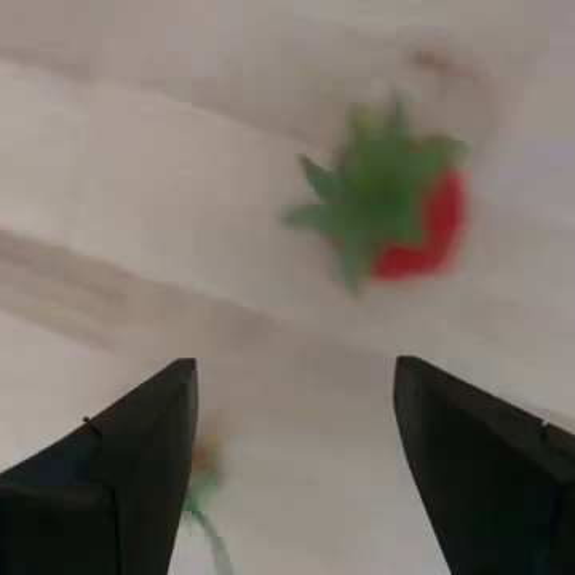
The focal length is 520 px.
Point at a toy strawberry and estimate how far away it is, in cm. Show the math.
Position in the image: (387, 213)
Edge pixels: (336, 246), (447, 138)
Size in the image = sqrt((447 - 336)^2 + (246 - 138)^2) = 155 px
Actual size: about 3.7 cm
Depth = focal length * actual size / size in the image = 520 * 3.7 / 155 = 12.4 cm
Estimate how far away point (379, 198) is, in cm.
13.0
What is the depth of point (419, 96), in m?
0.121
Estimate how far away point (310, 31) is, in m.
0.119
